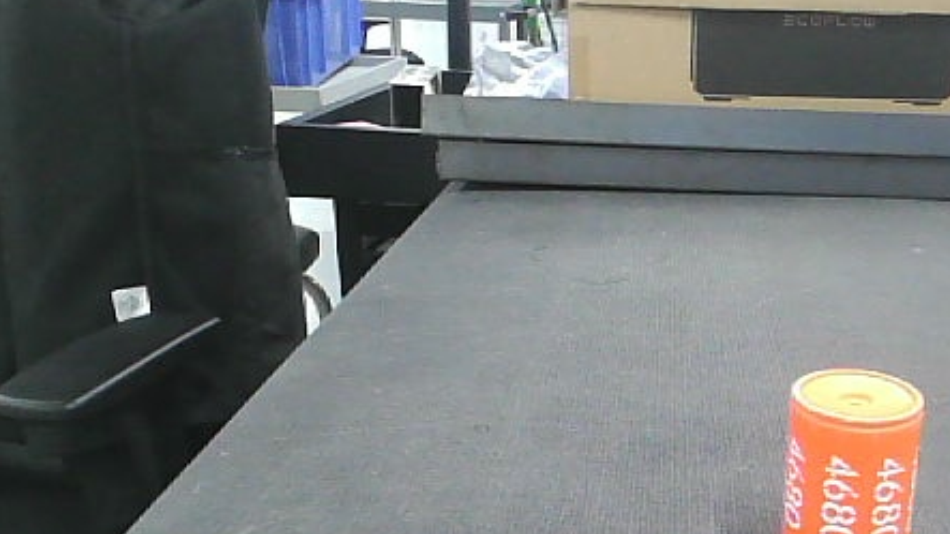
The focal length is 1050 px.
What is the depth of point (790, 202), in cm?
93.5
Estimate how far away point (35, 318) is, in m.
0.953
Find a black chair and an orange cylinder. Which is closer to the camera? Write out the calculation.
Black chair: pixel (106, 365), depth ≈ 81.3 cm
Orange cylinder: pixel (850, 492), depth ≈ 35.3 cm
Depths: 35.3 < 81.3
Answer: orange cylinder
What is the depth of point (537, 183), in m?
0.956
